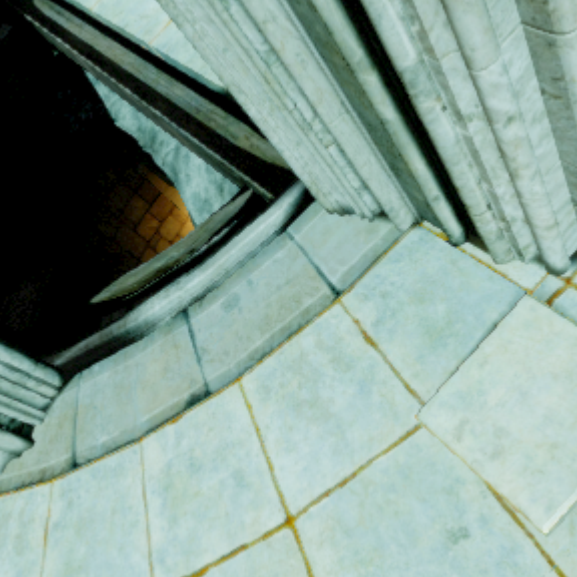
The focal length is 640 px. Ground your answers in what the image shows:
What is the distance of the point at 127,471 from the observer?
379 centimetres

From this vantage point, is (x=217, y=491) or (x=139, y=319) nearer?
(x=217, y=491)

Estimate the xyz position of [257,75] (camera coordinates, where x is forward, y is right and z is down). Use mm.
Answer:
(3022, -121, -943)

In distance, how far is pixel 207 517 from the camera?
3316 mm

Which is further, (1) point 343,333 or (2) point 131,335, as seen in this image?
(2) point 131,335

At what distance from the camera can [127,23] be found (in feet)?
22.9

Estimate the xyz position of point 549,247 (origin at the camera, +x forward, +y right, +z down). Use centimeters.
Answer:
(277, 116, -18)

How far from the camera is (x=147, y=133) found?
31.9 feet

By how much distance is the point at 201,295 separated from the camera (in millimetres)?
4189

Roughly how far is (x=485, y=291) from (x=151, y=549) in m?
2.23

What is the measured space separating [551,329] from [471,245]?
703 mm

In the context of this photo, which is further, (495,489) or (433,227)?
(433,227)

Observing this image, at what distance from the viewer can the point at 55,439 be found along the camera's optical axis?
4269mm

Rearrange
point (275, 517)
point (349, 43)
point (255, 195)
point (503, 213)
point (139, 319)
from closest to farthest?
point (349, 43), point (503, 213), point (275, 517), point (139, 319), point (255, 195)

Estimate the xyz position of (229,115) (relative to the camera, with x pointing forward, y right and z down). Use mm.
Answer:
(5516, -453, -1396)

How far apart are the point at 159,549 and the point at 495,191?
2485 millimetres

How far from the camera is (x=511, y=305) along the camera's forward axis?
3.00 metres

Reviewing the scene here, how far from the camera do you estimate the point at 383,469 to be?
292 centimetres

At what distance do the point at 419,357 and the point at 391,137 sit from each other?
1.07 m

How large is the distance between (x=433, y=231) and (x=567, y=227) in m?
0.79

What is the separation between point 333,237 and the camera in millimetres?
3851

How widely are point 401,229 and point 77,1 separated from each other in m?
6.08

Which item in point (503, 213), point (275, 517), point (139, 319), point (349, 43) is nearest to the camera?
point (349, 43)
